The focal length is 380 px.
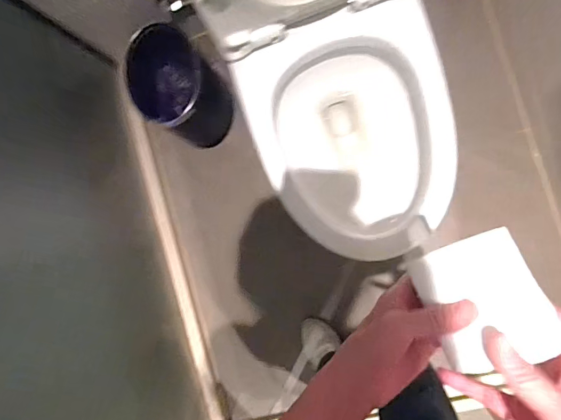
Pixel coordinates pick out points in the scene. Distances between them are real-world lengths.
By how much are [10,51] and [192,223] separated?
61.0 cm

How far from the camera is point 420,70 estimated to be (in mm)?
669

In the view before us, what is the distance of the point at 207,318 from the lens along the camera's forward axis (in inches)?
44.97

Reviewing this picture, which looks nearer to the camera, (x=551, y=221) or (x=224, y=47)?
(x=224, y=47)

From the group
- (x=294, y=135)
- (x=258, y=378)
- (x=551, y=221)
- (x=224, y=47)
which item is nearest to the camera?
(x=224, y=47)

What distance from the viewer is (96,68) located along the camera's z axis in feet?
3.413

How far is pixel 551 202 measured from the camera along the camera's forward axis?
3.250 ft

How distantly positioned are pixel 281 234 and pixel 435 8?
0.803 m

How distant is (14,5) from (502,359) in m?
1.064

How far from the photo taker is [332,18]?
2.350ft

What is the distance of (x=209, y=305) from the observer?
115.4 centimetres

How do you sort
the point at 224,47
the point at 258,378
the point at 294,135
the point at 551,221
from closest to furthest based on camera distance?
the point at 224,47
the point at 294,135
the point at 551,221
the point at 258,378

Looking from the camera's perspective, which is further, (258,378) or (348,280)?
(258,378)

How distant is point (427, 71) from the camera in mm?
666

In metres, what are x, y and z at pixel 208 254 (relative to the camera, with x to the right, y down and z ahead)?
(-0.225, 0.139, 1.180)

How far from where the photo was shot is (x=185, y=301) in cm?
112.5

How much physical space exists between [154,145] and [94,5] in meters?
0.385

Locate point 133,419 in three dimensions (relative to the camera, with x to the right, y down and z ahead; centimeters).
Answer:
(-34.8, 49.4, 88.9)

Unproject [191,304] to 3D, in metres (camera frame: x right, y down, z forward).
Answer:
(-0.268, 0.283, 1.133)

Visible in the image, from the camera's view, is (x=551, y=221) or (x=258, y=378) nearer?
(x=551, y=221)

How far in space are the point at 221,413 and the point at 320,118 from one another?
89.5 cm

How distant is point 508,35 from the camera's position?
37.99 inches

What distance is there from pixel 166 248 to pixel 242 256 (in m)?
0.231
